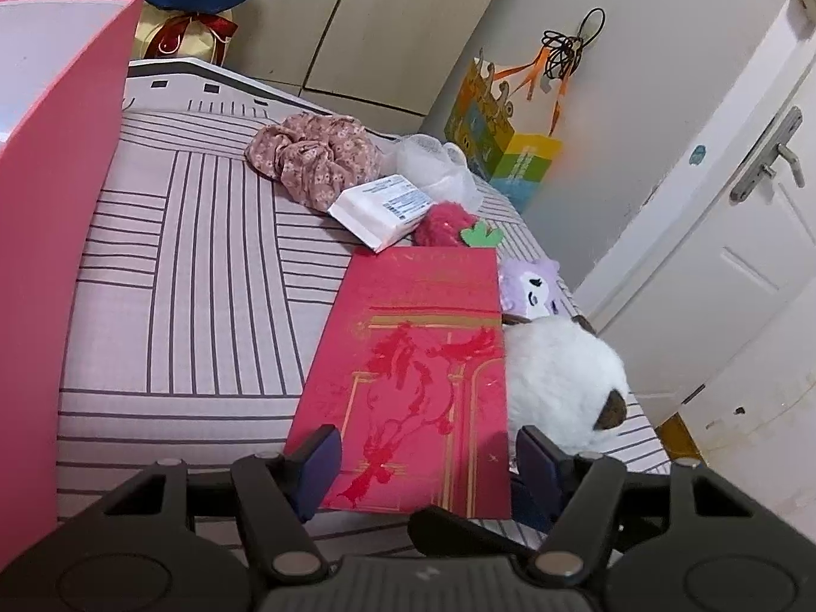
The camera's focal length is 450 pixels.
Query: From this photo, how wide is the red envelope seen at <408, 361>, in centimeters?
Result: About 8.8 centimeters
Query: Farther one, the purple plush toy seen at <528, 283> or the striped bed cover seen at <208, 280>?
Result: The purple plush toy
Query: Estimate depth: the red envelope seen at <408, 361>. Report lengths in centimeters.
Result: About 20.0 centimeters
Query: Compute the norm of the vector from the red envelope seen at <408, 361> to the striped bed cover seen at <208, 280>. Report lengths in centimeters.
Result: About 11.1 centimeters
